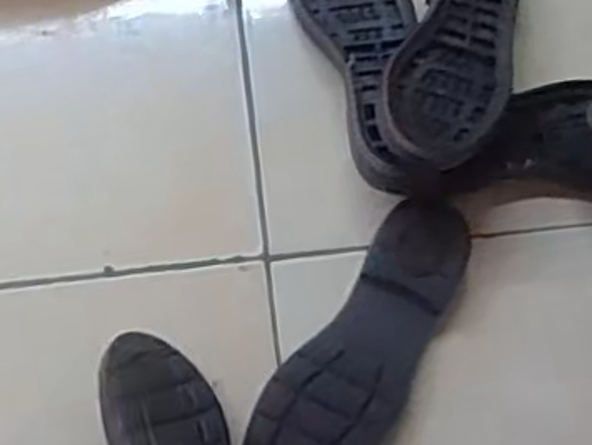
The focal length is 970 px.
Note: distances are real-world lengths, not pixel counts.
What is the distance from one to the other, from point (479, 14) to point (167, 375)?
0.39 m

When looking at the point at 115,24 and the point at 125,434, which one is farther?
the point at 115,24

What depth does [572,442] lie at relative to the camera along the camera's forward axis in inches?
31.96

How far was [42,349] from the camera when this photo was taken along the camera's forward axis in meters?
0.77

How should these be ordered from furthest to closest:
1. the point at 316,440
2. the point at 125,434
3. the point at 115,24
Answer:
the point at 115,24 > the point at 316,440 > the point at 125,434

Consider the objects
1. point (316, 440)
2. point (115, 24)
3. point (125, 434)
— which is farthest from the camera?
point (115, 24)

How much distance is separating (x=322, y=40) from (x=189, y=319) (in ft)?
0.84

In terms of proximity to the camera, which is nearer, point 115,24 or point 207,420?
point 207,420

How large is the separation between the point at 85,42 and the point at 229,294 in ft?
0.83

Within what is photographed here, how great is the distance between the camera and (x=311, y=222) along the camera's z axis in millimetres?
801

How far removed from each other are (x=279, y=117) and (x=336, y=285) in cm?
15.2

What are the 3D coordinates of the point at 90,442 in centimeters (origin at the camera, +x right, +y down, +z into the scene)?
(-16.1, 17.2, 75.9)

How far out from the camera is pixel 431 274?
30.89 inches

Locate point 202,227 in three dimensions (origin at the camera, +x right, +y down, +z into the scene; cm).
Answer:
(-7.8, 0.4, 80.8)

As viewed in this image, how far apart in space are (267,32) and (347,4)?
0.242 feet

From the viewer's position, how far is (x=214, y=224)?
0.81 metres

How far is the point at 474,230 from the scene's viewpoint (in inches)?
31.17

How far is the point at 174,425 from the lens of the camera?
0.71 meters

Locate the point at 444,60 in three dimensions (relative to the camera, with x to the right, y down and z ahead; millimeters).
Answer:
(118, -128, 766)

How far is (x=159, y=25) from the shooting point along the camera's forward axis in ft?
2.76

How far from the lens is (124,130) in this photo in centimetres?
81.7

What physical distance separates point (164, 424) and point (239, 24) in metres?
0.35
